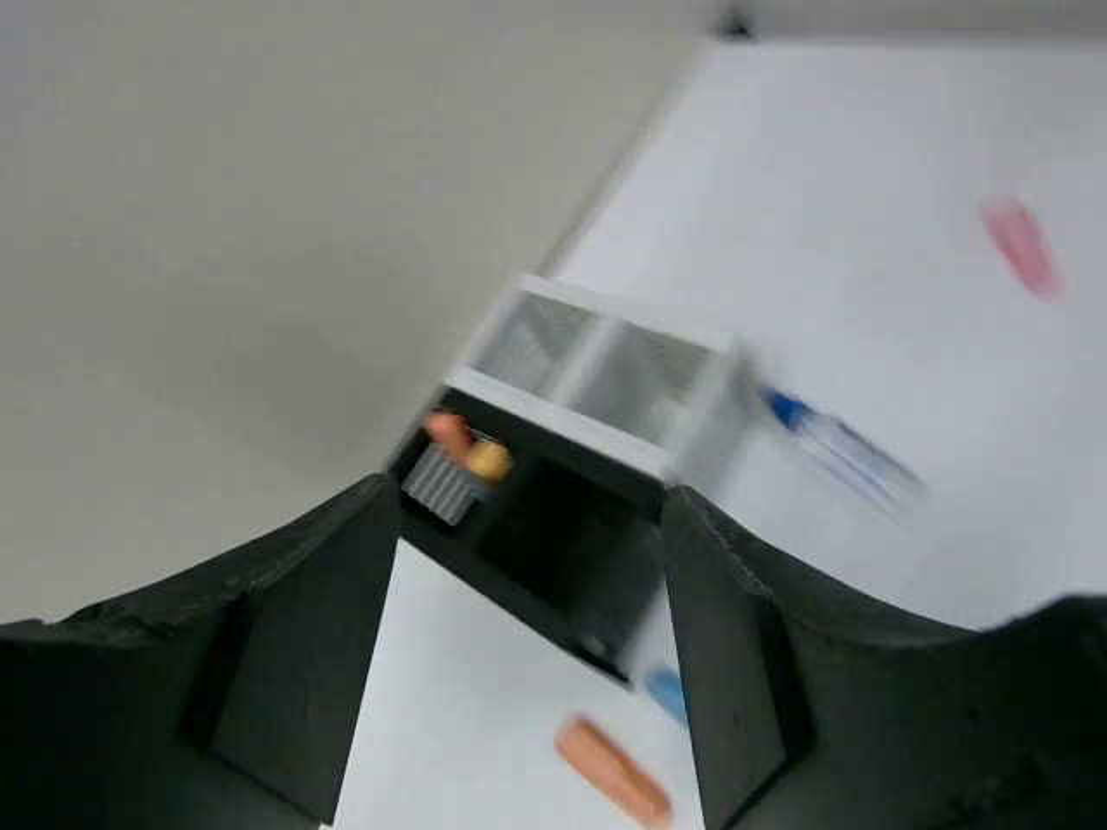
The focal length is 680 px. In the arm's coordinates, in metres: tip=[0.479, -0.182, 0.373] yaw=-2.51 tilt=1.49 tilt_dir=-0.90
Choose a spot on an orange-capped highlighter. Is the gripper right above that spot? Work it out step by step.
Orange-capped highlighter: pixel (585, 747)
Where the gripper would land: (751, 748)
Error right in the picture ≈ -0.105 m
Error up in the picture ≈ 0.004 m
Picture right, in the arm's axes = (cos(yaw), sin(yaw)) = (cos(-2.51), sin(-2.51)) = (-0.807, -0.590)
Picture up, in the arm's axes = (-sin(yaw), cos(yaw)) = (0.590, -0.807)
Move = error right × picture right + error up × picture up = -0.105 × (-0.807, -0.590) + 0.004 × (0.590, -0.807) = (0.087, 0.059) m
Goal = tip + move = (0.479, -0.182) + (0.087, 0.059) = (0.566, -0.123) m
Distance to move = √(0.087² + 0.059²) = 0.105 m
Lined up (within 0.02 m)? 0.105 ≥ 0.02, so no
